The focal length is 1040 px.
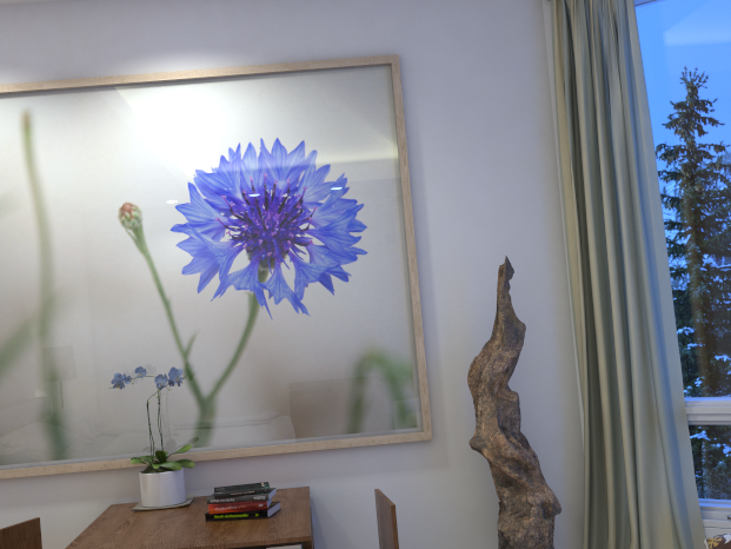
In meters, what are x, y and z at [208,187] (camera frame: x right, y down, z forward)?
(-0.59, -0.33, 3.92)

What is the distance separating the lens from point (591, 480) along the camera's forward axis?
391 centimetres

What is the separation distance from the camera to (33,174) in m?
3.89

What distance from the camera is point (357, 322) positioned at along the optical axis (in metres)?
3.93

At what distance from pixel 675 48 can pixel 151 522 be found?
2.47m

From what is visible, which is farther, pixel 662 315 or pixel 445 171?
pixel 445 171

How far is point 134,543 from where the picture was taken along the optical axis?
3088 millimetres

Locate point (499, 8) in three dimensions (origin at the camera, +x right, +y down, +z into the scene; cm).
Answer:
(52, -102, 403)

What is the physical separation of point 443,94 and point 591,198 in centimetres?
69

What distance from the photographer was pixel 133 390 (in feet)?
12.7

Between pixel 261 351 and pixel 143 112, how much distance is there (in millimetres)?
1006

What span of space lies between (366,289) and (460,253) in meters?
0.38

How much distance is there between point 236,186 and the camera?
12.9ft

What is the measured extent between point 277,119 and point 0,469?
1.66 m

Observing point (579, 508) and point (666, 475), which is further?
point (579, 508)

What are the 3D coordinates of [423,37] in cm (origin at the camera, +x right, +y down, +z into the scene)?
(22, -91, 401)

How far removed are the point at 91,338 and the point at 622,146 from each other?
2.07m

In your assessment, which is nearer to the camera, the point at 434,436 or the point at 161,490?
the point at 161,490

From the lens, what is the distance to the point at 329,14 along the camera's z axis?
3989mm

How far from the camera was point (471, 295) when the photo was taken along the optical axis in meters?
3.97

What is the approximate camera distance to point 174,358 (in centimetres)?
389
